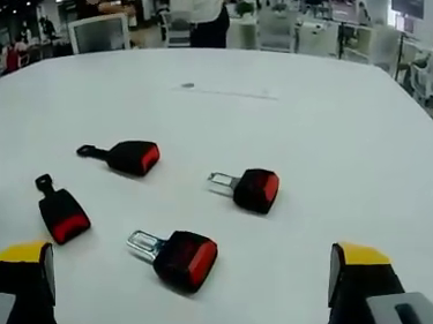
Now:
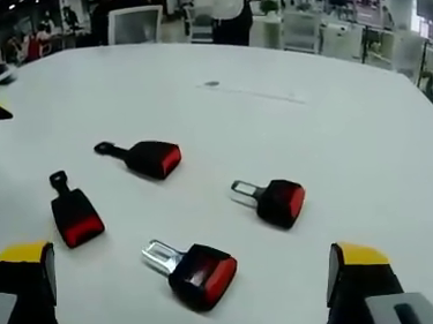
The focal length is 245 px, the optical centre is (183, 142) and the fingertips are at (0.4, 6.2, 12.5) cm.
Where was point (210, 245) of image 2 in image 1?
[191, 230]
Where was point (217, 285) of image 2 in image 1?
[200, 268]
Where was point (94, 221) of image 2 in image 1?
[80, 218]
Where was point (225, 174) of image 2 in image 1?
[202, 168]
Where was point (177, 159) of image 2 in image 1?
[156, 157]
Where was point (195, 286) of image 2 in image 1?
[179, 270]
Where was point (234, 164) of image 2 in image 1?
[211, 158]
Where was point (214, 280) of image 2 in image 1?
[196, 264]
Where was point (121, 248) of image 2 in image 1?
[107, 241]
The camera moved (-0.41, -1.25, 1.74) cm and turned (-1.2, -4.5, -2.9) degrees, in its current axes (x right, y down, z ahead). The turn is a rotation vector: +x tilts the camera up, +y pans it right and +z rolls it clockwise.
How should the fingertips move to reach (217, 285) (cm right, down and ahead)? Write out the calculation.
Match in image 1: (200, 268)
Lens distortion: too large to triangulate
Depth by eye ~ 17.5 cm
Right of the camera ~ 2.8 cm
Down from the camera ~ 11.8 cm
From the fingertips = (right, down, depth) - fingertips = (2.8, 11.8, 17.5) - (0.4, 6.2, 12.5) = (2.4, 5.6, 5.0) cm
Between the fingers? no
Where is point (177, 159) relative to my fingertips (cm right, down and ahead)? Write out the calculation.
Match in image 1: (156, 157)
Lens distortion: small
With the camera's turn undone = (156, 157) rotated by (1.2, 4.5, 2.9) degrees = (175, 151)
Shift in y = 151 - 159 = -8 px, too small to triangulate
Depth by eye ~ 34.5 cm
Right of the camera = (x - centre x) * depth / focal length = (177 - 183) * 34.5 / 245 = -0.8 cm
Down from the camera = (y - centre y) * depth / focal length = (159 - 142) * 34.5 / 245 = 2.4 cm
From the fingertips = (right, down, depth) - fingertips = (-0.8, 2.4, 34.5) - (0.4, 6.2, 12.5) = (-1.2, -3.8, 22.0) cm
Between the fingers? no
